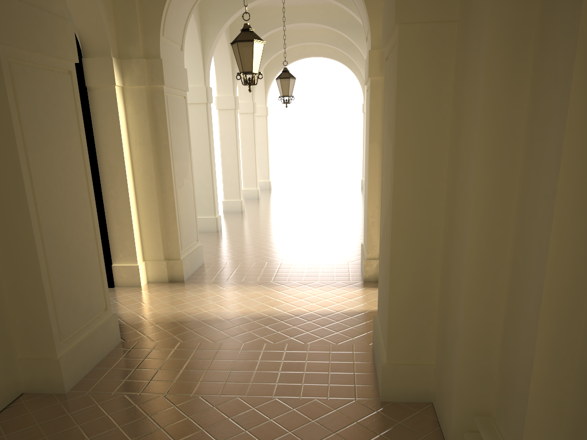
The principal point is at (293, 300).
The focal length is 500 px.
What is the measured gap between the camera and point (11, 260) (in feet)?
17.2

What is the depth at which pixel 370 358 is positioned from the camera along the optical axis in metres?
6.33

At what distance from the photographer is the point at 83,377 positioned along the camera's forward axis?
19.8ft

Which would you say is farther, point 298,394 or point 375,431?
point 298,394

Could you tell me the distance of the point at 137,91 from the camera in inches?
346

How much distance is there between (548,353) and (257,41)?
19.0ft

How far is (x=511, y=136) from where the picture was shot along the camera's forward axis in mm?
3510

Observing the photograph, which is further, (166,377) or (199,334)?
(199,334)

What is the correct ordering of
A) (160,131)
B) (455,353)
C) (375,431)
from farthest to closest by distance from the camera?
(160,131)
(375,431)
(455,353)

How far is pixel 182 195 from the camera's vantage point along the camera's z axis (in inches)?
389

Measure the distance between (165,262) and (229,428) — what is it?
5.52 metres

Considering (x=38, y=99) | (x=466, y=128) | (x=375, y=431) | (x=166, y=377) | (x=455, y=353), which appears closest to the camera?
(x=466, y=128)

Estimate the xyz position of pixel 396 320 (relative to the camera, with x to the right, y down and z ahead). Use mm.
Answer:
(1045, 207, 5069)

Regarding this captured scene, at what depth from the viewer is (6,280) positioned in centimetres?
533

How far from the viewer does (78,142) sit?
598cm

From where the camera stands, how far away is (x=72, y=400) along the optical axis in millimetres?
5499

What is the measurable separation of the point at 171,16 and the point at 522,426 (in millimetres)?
8787

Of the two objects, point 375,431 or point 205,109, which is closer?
point 375,431

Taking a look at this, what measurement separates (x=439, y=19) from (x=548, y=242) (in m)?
2.33

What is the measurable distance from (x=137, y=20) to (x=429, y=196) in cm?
660

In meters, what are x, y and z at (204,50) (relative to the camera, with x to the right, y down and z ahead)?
(-2.36, -6.67, 13.40)

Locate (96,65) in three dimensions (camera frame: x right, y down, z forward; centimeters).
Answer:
(-330, -393, 839)

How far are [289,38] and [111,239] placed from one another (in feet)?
47.6
